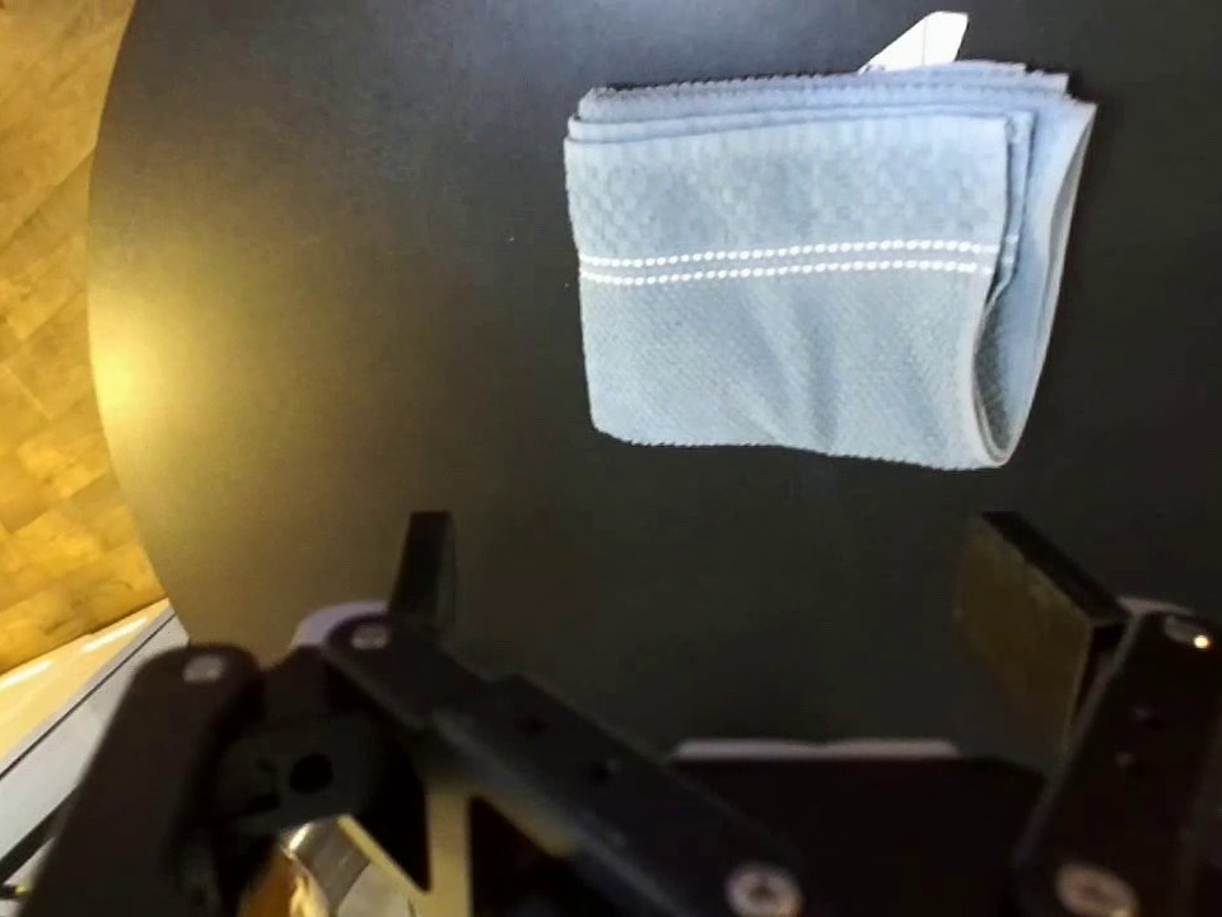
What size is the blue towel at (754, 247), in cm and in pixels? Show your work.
Real span: about 21.3 cm
Opposite edges: (575, 233), (1059, 272)
Span in the image = sqrt((1059 - 575)^2 + (272 - 233)^2) = 486 px
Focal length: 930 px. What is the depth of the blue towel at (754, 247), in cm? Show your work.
Depth = focal length * real span / span in the image = 930 * 21.3 / 486 = 40.8 cm
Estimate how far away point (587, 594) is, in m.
0.625
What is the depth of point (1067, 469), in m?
0.464
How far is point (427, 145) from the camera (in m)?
0.501
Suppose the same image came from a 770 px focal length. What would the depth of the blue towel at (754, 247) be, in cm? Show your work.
Depth = focal length * real span / span in the image = 770 * 21.3 / 486 = 33.7 cm
